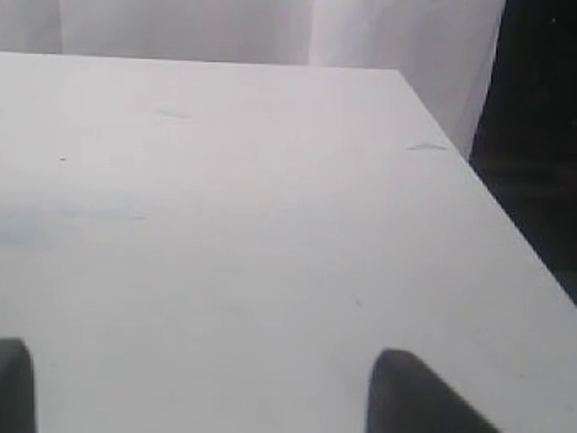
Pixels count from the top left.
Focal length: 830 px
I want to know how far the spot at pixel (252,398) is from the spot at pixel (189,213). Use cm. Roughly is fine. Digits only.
16
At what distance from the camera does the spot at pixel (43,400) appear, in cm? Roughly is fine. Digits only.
36
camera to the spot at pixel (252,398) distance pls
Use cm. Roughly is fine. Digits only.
38
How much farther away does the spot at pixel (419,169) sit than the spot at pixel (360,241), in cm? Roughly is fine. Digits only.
9
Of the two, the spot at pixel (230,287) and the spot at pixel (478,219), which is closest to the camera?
spot at pixel (230,287)
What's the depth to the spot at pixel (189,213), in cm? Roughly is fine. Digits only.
51
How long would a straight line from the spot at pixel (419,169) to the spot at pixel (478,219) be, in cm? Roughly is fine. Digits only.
7
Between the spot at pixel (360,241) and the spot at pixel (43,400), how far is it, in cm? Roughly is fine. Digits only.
22
